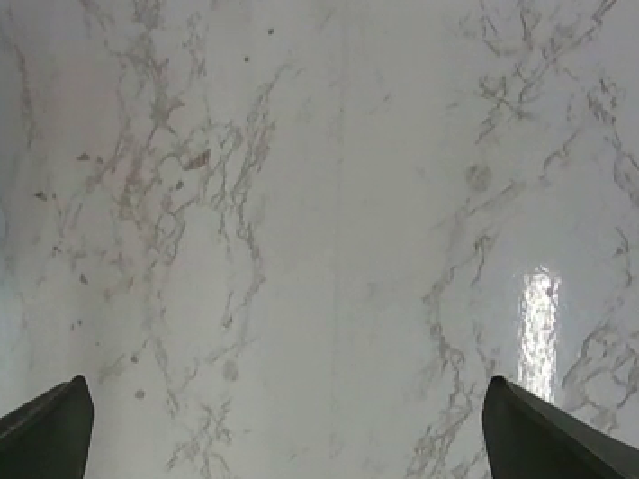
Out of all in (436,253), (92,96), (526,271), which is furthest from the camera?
(92,96)

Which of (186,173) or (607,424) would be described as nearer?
(607,424)

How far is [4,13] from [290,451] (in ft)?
1.497

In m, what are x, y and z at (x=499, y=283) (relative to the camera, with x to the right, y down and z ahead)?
(0.083, 0.021, 0.327)

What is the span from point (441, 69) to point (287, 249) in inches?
5.12

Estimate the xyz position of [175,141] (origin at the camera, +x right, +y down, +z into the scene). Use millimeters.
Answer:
(-95, -64, 468)

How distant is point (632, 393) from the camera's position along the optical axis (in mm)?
289

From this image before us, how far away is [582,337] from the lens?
0.994 feet

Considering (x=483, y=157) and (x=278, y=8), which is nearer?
(x=483, y=157)

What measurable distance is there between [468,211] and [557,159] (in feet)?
0.152

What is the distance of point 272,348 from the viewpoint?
1.347ft

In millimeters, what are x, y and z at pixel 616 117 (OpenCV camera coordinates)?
(123, -50, 299)

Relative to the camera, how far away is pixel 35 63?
22.73 inches

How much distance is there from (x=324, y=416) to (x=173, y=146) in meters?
0.206

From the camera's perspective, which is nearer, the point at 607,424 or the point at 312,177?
the point at 607,424

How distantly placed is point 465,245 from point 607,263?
65 mm

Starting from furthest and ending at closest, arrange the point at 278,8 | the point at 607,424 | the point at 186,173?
the point at 186,173 > the point at 278,8 > the point at 607,424

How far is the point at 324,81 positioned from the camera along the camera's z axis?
0.394m

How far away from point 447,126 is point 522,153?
41 millimetres

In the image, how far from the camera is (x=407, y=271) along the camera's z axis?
357 millimetres

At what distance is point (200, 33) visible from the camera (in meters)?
0.456

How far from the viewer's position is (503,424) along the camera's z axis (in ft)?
0.450

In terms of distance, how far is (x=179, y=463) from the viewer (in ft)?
1.500
